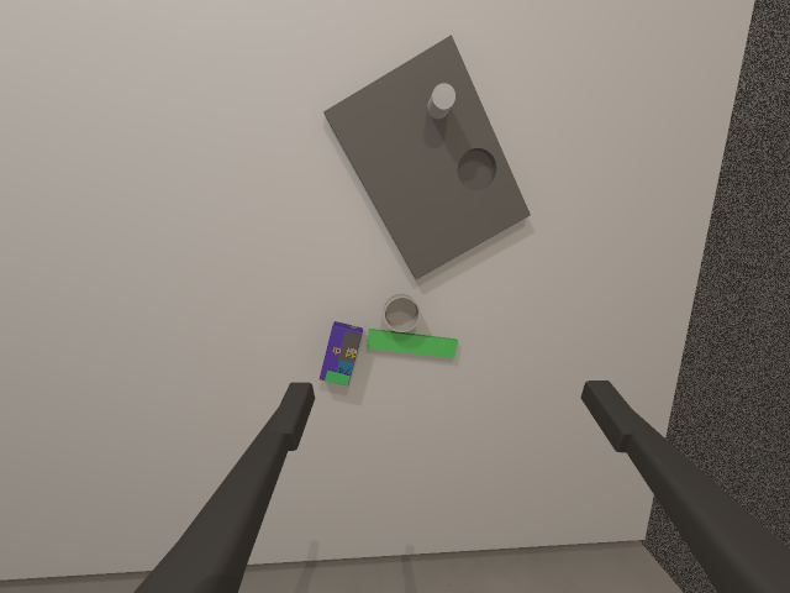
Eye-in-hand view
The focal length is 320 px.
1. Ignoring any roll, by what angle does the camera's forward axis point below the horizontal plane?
77°
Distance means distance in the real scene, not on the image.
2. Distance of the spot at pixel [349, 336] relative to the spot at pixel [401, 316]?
61 millimeters
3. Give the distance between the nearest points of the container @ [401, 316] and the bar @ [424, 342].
6 millimeters
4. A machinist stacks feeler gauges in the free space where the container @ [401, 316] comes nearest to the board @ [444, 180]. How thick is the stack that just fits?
19 millimeters
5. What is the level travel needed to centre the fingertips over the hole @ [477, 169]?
138 millimeters
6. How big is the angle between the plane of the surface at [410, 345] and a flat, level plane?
0°
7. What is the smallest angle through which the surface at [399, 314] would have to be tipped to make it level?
0°
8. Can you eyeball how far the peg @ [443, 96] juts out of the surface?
26 millimeters
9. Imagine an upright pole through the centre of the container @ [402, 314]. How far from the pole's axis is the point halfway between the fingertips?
34 millimeters
